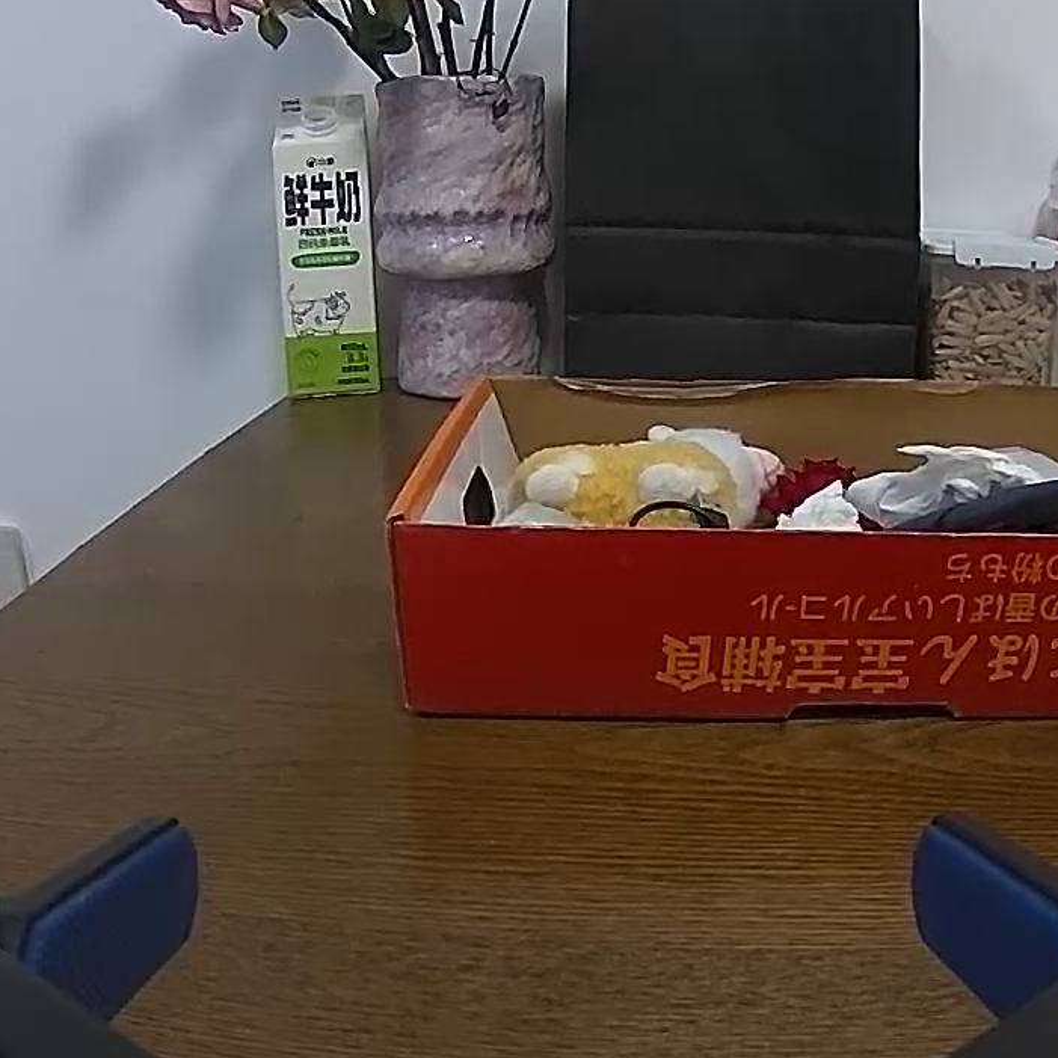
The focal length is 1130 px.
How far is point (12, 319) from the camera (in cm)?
98.8
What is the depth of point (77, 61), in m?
0.893
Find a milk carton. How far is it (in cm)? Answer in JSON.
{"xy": [319, 139], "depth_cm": 80.1}
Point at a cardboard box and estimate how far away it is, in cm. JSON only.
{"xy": [510, 622], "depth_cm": 37.0}
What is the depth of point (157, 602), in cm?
49.1
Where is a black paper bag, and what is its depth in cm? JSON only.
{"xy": [737, 234], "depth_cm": 77.2}
